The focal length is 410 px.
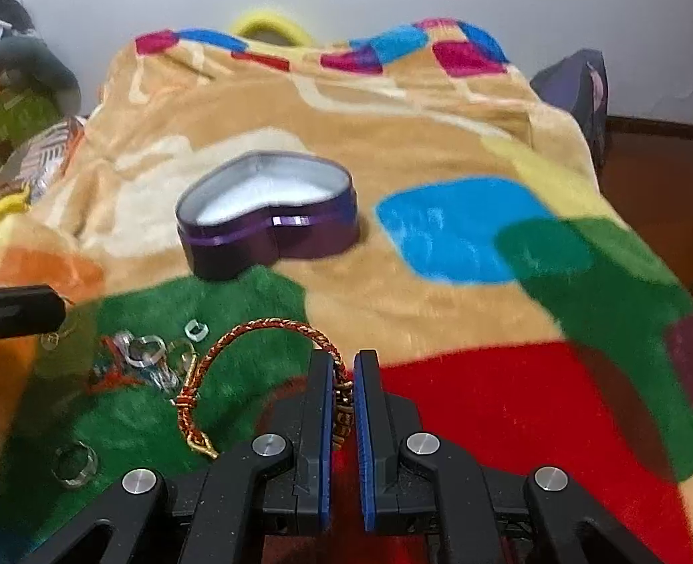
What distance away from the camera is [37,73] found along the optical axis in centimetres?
118.9

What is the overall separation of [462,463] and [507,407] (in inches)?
2.89

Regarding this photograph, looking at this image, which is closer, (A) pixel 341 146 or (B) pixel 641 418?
(B) pixel 641 418

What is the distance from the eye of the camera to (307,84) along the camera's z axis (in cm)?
39.3

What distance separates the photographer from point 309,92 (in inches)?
14.89

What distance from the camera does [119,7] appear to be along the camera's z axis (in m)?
1.158

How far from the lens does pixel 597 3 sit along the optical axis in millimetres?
1045

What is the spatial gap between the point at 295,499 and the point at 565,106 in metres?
1.402

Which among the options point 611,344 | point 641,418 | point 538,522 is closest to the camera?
point 538,522

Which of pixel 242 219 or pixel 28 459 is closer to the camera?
pixel 28 459

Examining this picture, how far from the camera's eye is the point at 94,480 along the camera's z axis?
12.8cm

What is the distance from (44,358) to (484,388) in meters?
0.210

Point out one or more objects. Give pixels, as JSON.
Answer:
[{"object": "loose ring", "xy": [76, 463]}, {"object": "red-and-gold braided bracelet", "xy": [242, 348]}]

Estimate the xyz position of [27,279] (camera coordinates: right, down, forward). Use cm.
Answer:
(-21.4, 0.1, 21.8)

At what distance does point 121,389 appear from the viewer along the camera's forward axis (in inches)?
6.50

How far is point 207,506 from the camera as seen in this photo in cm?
6.2

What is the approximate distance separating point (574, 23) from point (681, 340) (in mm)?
1527

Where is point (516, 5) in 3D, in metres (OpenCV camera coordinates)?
(0.610, -0.956, 1.121)
